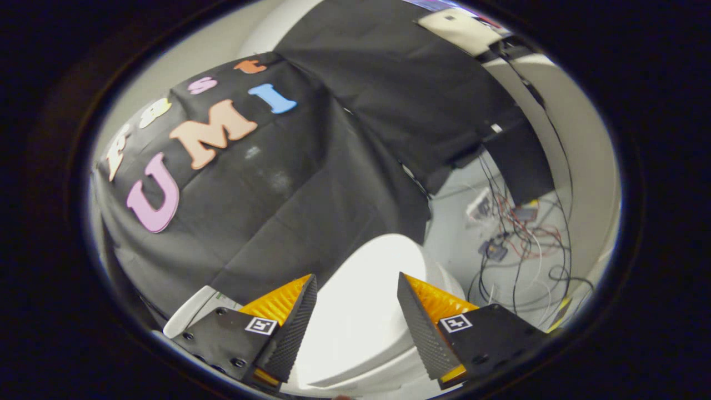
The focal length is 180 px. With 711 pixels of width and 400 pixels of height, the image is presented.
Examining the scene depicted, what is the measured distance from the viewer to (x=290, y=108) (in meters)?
0.74

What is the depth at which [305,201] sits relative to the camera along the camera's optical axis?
28.26 inches

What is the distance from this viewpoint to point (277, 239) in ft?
2.05

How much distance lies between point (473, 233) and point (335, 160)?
2.423 feet

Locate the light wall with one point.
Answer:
[589,144]

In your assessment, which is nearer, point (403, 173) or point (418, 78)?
point (418, 78)

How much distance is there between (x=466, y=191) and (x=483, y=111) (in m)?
0.55

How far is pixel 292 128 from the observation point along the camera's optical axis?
734 millimetres

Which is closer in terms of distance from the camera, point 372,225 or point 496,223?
point 496,223

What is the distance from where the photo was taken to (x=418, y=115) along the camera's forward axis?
33.06 inches

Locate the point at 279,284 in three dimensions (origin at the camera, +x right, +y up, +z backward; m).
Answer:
(-0.297, -0.331, -0.575)

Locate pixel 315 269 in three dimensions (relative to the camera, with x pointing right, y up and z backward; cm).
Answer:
(-17.1, -27.8, -66.2)

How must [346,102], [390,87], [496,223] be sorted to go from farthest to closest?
1. [346,102]
2. [390,87]
3. [496,223]

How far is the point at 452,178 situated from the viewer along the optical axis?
1141mm

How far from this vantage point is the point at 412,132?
93.2 centimetres

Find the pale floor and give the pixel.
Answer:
[450, 222]

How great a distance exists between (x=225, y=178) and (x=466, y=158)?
133.5 centimetres

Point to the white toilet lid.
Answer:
(369, 300)

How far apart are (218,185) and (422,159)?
3.517 ft

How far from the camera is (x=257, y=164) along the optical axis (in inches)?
24.71
